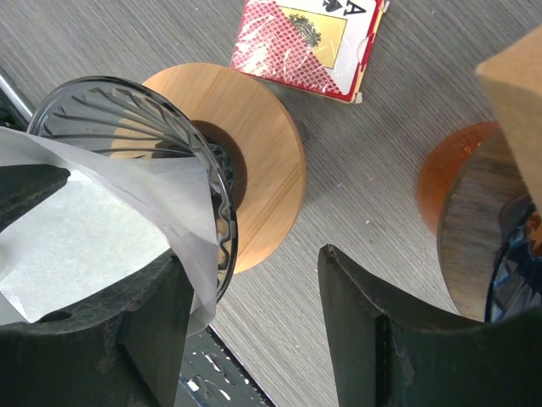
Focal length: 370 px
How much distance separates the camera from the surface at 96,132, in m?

0.161

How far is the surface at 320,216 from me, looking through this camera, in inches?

11.3

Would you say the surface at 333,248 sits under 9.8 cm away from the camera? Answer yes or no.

no

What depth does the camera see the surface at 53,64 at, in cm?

33.1

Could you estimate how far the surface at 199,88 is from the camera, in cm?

19.4

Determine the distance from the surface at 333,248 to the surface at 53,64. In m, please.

0.329

